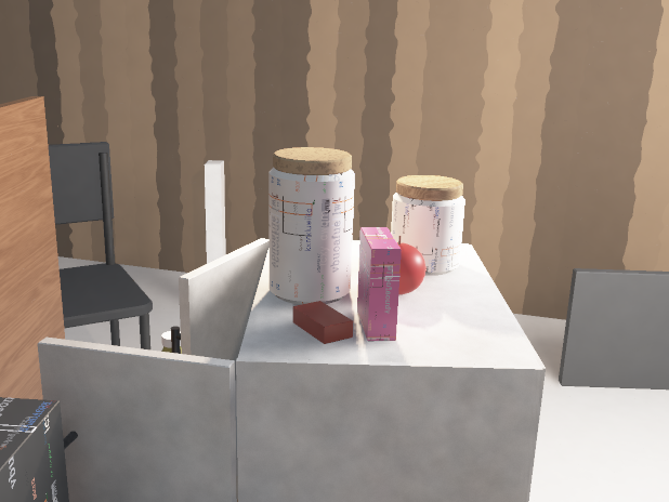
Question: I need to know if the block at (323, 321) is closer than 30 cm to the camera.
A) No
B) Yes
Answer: A

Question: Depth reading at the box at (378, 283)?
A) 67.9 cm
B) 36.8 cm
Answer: A

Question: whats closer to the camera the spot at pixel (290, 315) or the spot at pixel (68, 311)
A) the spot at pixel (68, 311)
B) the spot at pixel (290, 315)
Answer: B

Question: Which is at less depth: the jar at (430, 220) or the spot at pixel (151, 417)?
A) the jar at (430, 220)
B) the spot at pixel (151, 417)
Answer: B

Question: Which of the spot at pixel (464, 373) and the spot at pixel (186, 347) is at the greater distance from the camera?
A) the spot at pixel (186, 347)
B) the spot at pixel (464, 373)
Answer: A

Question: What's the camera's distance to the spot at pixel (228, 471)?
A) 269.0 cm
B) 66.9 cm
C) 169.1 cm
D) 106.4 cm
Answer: B

